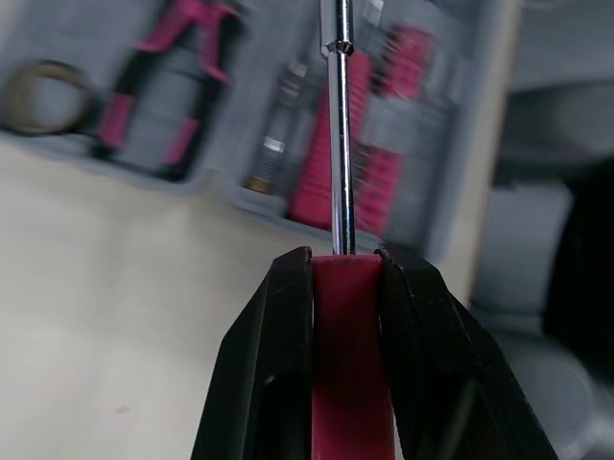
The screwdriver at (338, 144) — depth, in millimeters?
roughly 98 mm

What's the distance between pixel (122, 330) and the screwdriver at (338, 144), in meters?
roughly 0.150 m

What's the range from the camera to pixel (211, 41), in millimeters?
roughly 202 mm

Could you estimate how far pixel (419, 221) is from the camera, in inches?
roughly 8.2 in

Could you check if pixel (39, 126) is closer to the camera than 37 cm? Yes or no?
yes

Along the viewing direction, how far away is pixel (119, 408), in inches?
roughly 7.0 in

